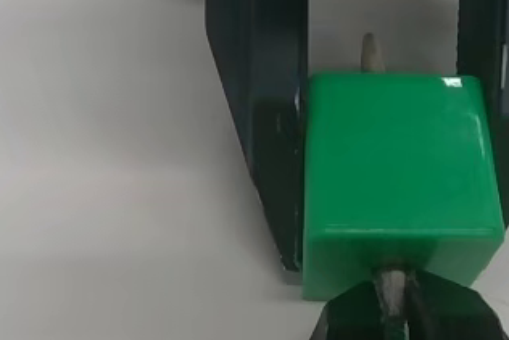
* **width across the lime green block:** 2.8 cm.
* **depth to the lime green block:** 9.4 cm.
